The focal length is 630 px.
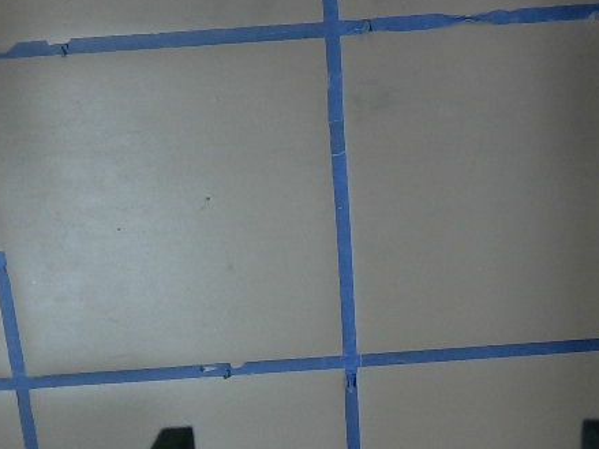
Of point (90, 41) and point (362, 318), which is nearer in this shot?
point (90, 41)

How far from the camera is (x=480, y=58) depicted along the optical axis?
0.419 metres

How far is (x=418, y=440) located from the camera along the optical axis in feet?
1.573

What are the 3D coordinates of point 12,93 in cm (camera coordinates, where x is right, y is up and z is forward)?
(-19.1, 8.8, 43.4)

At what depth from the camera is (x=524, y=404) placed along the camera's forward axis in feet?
1.545

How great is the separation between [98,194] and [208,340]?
129mm

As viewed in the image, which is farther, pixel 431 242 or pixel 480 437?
pixel 480 437

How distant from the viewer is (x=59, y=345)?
0.472 m

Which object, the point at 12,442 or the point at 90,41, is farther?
the point at 12,442

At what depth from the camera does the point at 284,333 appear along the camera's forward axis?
0.465 meters

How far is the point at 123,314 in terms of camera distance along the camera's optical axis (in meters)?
0.465

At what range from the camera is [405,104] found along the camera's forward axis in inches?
16.84

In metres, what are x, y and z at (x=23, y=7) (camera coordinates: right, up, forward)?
(-0.180, 0.142, 0.422)

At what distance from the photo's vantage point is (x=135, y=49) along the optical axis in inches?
16.75

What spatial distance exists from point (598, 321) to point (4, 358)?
434mm

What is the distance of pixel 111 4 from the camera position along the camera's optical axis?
0.420 metres

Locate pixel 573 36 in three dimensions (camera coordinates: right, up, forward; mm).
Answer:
(184, 127, 414)

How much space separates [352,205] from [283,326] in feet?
0.337

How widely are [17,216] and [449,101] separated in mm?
309

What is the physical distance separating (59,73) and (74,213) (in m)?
0.096

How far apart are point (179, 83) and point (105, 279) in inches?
5.82
